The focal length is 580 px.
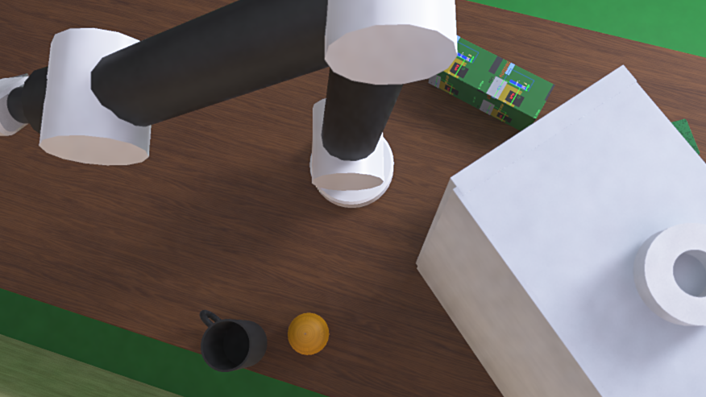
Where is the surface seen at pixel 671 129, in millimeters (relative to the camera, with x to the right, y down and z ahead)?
(236, -51, 430)

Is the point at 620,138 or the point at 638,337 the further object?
the point at 620,138

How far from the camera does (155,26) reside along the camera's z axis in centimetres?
110.0

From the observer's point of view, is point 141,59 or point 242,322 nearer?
point 141,59

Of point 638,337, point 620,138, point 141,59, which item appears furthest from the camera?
point 141,59

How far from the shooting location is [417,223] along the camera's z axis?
988 millimetres

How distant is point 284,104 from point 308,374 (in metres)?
0.470

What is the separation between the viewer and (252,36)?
1.656 feet

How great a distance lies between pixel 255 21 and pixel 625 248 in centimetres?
34.7

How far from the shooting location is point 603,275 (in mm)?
410

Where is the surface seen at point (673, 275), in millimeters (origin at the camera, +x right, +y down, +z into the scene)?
(214, 52, 388)

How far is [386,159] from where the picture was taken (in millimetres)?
979

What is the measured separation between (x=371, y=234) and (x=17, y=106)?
55.2 centimetres

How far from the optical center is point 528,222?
1.381 feet

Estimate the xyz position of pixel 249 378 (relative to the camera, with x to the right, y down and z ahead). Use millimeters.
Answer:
(-286, 499, 1610)

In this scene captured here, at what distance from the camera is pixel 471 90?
3.204 feet

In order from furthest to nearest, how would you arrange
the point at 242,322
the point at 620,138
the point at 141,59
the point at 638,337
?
the point at 242,322 > the point at 141,59 > the point at 620,138 > the point at 638,337

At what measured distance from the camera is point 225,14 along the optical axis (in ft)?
1.710

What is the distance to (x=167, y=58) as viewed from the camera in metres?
0.545

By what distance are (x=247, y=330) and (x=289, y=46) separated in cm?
49.0

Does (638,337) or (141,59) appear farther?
(141,59)

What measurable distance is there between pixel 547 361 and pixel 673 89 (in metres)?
0.739

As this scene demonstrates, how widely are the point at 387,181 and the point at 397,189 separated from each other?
0.038m
